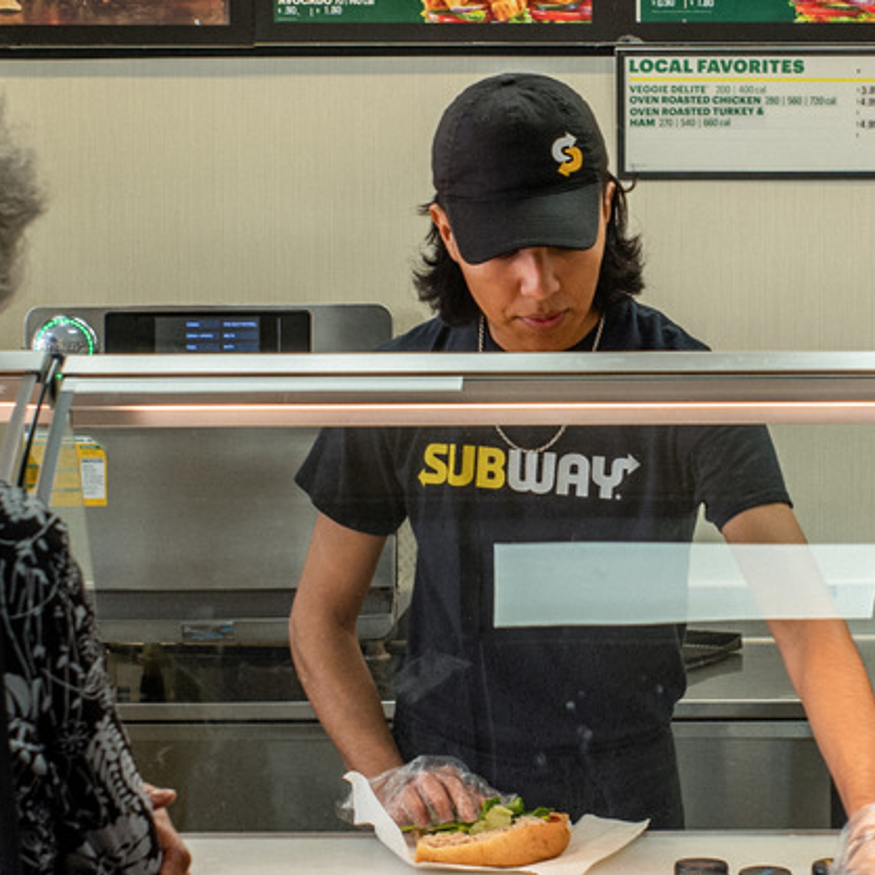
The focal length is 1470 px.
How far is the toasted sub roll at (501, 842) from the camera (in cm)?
150.4
